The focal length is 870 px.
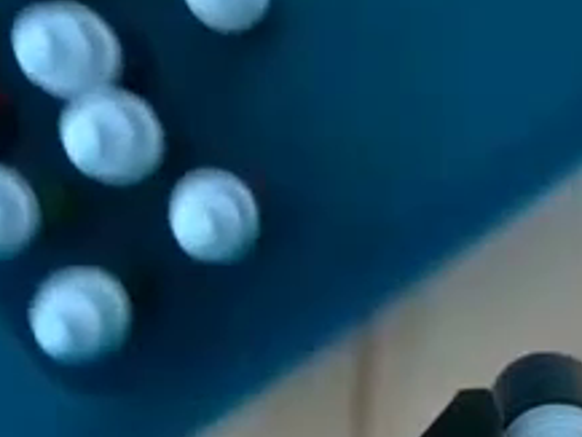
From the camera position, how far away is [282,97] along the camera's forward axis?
0.735 feet

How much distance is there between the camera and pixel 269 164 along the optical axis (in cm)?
22.6

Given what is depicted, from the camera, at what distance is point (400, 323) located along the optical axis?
0.23m

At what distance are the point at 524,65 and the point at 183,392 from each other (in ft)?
0.40

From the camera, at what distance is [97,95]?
194mm

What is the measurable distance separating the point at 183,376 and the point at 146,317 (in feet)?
0.06

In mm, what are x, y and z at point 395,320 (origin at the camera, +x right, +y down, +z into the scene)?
(28, 27, 228)

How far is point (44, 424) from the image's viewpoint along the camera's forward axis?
226 mm

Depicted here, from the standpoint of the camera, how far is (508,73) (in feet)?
0.71

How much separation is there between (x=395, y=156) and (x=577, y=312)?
6.4 centimetres

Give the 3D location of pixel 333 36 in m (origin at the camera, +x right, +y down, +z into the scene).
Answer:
(0.012, -0.045, 0.222)

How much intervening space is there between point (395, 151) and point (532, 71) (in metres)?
0.04

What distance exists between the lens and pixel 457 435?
0.09m

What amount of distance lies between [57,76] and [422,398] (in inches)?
4.59

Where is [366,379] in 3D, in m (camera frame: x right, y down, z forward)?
(0.020, 0.043, 0.230)

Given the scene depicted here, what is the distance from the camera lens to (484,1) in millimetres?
217

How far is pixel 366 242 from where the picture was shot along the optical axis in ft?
0.74
